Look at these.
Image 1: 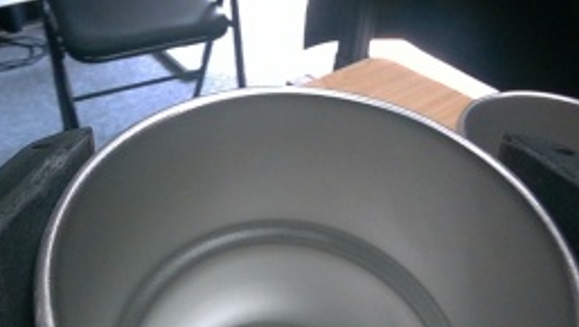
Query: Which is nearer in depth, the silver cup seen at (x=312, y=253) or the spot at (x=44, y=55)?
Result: silver cup seen at (x=312, y=253)
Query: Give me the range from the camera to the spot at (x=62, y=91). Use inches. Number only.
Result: 40
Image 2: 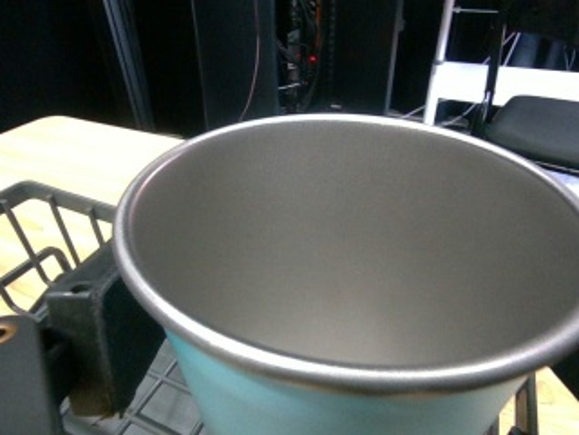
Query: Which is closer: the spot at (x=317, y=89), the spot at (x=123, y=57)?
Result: spot at (x=123, y=57)
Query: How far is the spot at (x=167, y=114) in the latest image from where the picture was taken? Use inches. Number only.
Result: 59
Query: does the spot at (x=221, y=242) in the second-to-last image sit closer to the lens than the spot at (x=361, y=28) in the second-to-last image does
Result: yes
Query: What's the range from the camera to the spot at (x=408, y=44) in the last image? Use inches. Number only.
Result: 68
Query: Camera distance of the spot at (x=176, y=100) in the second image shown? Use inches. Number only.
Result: 57
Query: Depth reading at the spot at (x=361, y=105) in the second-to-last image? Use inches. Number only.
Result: 4
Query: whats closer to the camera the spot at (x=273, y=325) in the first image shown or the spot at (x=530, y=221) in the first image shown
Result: spot at (x=530, y=221) in the first image shown
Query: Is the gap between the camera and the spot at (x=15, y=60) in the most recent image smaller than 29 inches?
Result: no
